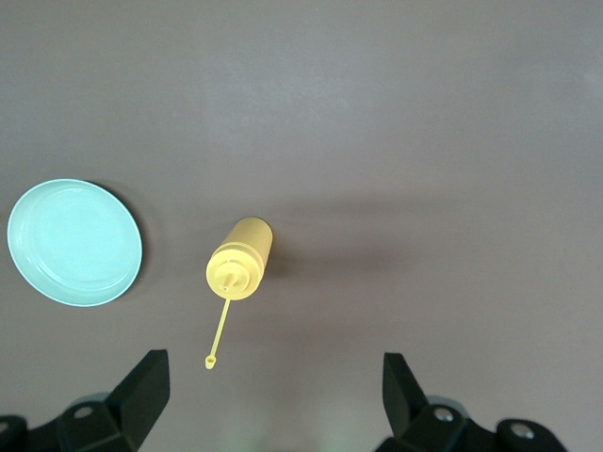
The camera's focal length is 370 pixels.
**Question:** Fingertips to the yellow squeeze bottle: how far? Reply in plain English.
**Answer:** Distance from the fingertips to the yellow squeeze bottle: 24.2 cm.

